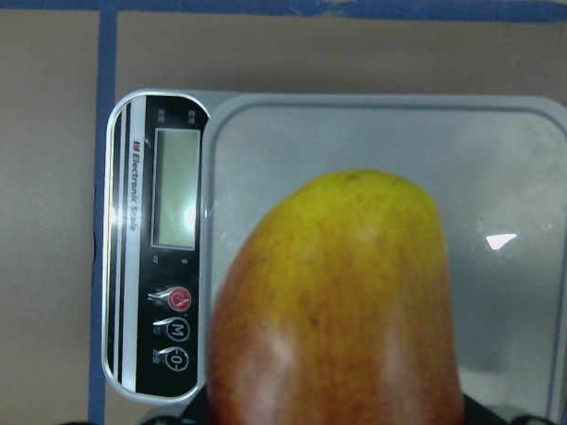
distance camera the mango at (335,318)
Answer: 10.7 cm
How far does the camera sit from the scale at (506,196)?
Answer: 16.6 cm
